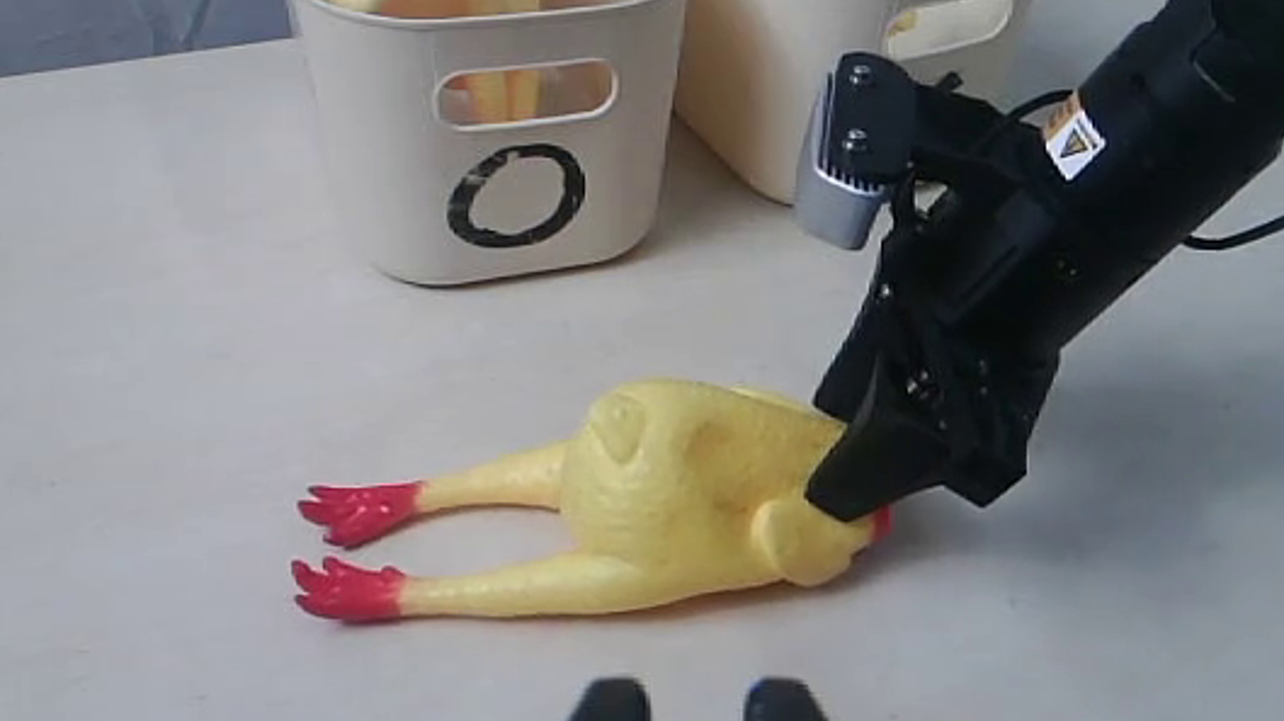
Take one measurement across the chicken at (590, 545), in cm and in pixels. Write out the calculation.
Real size ≈ 6.7 cm
Opposite edges: (575, 434), (599, 612)
Size in pixels = sqrt((599 - 575)^2 + (612 - 434)^2) = 180 px
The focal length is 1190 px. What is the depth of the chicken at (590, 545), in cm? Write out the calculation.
Depth = focal length * real size / size in pixels = 1190 * 6.7 / 180 = 44.3 cm
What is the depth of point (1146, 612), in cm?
48.5
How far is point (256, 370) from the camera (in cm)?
53.9
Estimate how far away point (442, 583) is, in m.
0.449
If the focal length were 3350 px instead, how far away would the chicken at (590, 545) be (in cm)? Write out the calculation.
Depth = focal length * real size / size in pixels = 3350 * 6.7 / 180 = 124.7 cm
